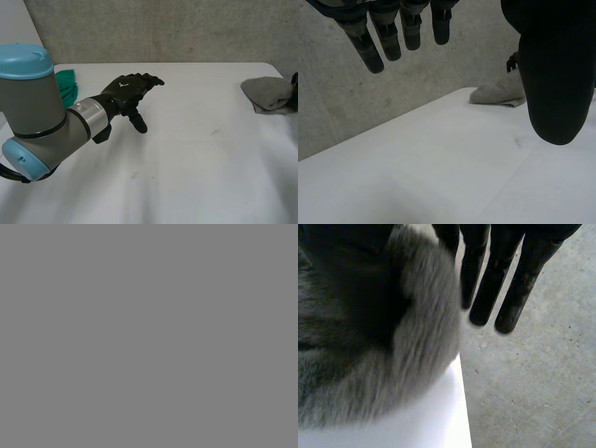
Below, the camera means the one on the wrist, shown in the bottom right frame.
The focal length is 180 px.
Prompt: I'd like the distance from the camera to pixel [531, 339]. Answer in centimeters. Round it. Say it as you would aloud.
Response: Fifty-two centimetres.

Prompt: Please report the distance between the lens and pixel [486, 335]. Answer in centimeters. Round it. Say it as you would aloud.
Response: Fifty-two centimetres.

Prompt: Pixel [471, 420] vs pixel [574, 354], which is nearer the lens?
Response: Pixel [574, 354].

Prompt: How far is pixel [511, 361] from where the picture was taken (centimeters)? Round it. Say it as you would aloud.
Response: Fifty-five centimetres.

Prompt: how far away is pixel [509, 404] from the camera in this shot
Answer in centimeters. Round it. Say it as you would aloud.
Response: Sixty centimetres.

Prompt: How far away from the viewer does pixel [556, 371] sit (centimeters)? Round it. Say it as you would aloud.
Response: Fifty-six centimetres.

